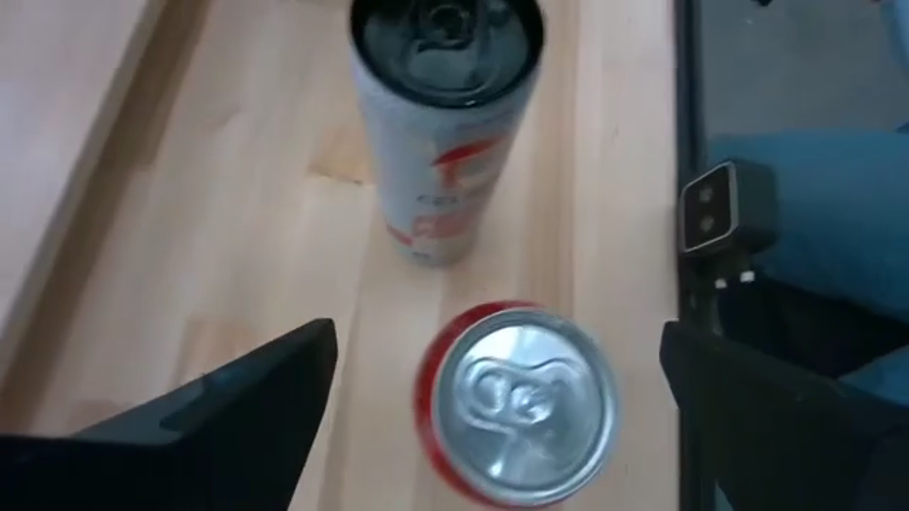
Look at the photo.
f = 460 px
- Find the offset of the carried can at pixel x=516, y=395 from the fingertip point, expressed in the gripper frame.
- Right: 0.7 centimetres, down: 2.8 centimetres and forward: 1.7 centimetres.
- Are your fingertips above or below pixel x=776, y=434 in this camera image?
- Above.
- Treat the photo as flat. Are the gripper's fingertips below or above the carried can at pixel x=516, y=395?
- Above.
